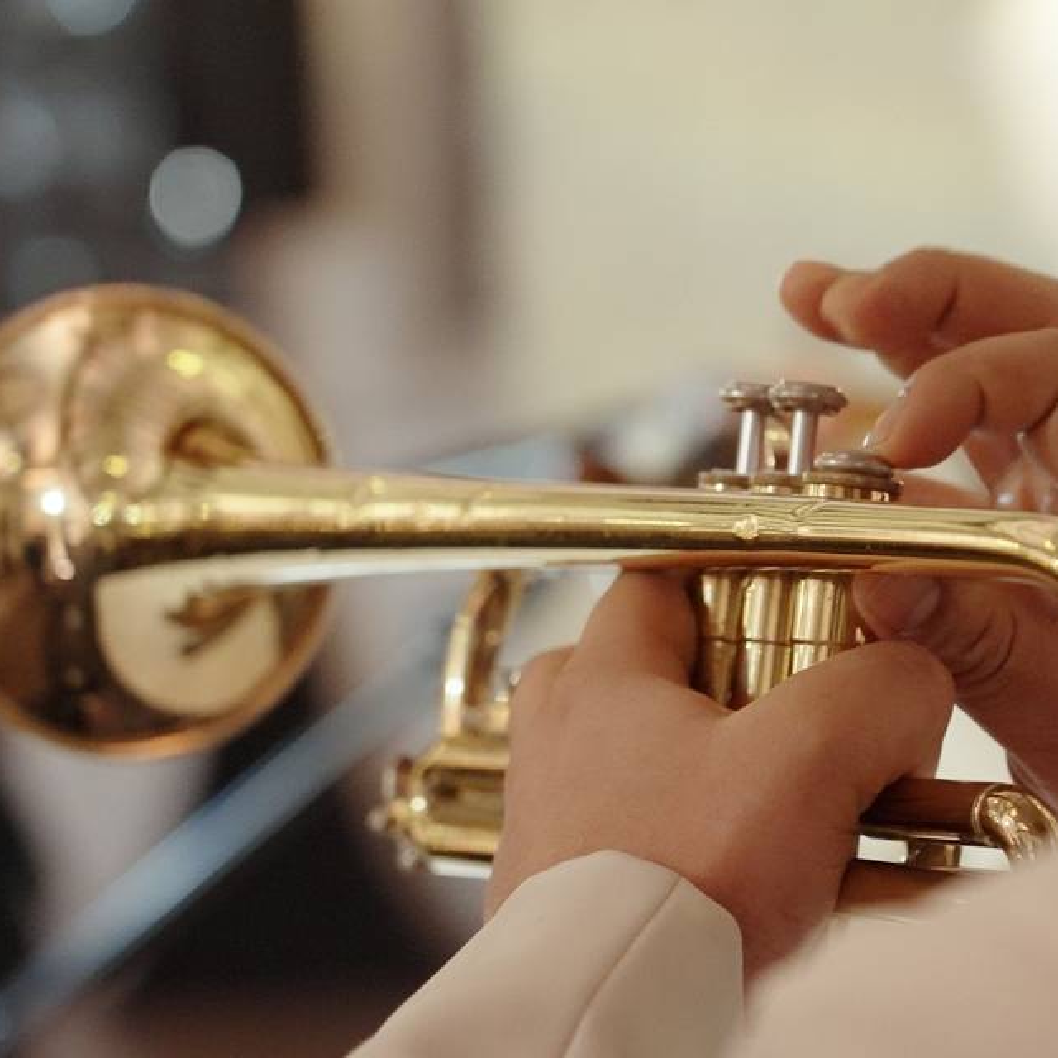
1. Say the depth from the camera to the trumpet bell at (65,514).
about 743 mm
